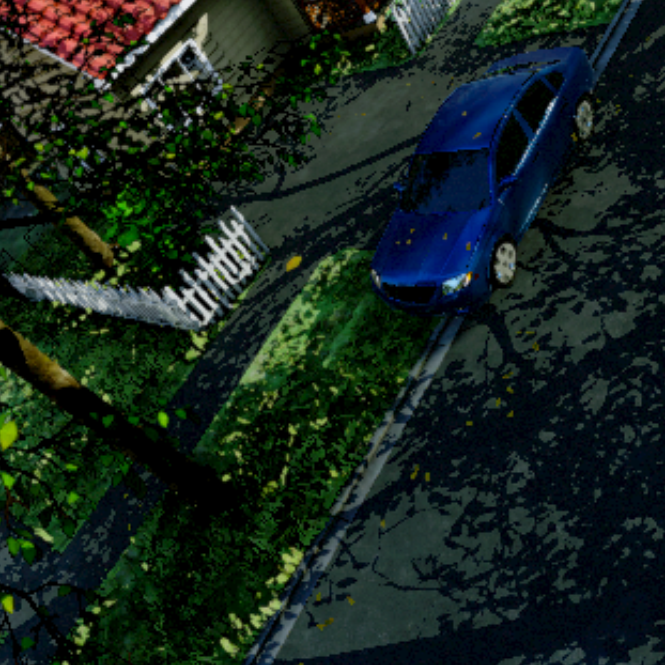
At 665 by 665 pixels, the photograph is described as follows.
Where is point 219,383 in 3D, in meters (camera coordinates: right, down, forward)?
(-1.79, 0.79, 10.57)

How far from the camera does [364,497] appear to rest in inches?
311

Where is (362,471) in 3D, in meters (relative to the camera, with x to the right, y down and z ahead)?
(0.32, 1.61, 8.14)

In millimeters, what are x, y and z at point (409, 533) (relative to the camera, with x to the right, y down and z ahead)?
(772, 2074, 7283)

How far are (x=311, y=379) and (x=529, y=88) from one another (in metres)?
5.06

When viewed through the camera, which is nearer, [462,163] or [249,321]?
[462,163]

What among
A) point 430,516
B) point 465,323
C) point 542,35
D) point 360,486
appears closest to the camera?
point 430,516

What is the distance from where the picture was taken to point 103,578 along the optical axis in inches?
358

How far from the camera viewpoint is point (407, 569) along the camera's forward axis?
23.0 feet

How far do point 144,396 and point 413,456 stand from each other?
540 cm

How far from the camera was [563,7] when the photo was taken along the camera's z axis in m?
12.8

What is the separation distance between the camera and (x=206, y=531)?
8.63 m

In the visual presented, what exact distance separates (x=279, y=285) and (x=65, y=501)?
16.0 ft

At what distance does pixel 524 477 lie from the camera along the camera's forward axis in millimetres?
7035

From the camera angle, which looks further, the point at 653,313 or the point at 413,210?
the point at 413,210

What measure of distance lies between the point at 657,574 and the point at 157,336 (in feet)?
29.5

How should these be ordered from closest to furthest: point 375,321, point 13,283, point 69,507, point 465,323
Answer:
point 465,323 → point 375,321 → point 69,507 → point 13,283

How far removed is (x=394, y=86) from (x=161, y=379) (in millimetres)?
7752

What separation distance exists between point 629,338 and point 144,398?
747cm

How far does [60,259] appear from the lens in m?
17.4

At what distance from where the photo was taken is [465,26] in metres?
14.3

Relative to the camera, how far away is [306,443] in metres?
8.70

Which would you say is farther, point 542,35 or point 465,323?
point 542,35
